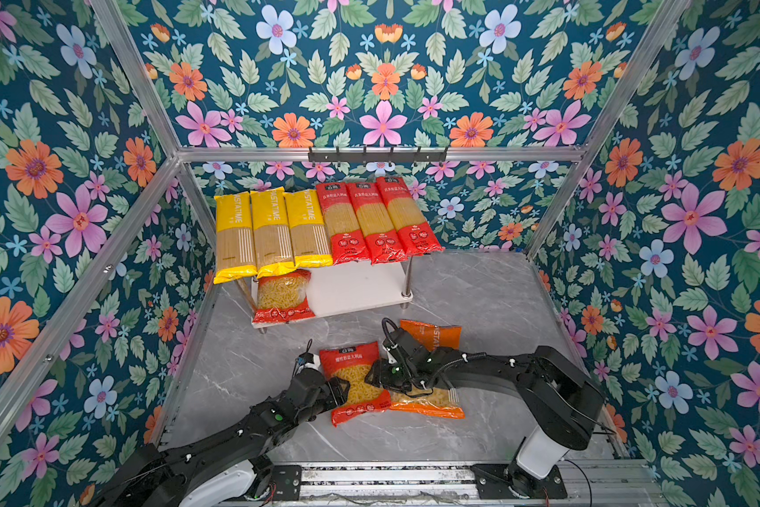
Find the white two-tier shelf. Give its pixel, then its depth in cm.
(335, 290), 102.4 cm
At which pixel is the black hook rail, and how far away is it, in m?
(337, 157), 0.936 m
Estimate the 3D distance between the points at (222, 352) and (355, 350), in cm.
40.7
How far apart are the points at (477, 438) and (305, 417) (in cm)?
44.6
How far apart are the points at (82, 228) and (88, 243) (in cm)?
3.2
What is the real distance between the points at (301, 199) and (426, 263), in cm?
55.0
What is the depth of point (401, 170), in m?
1.01
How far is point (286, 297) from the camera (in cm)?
97.6
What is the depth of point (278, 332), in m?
1.02
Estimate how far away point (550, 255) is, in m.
1.17
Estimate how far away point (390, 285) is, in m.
1.06
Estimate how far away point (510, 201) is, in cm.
110.3
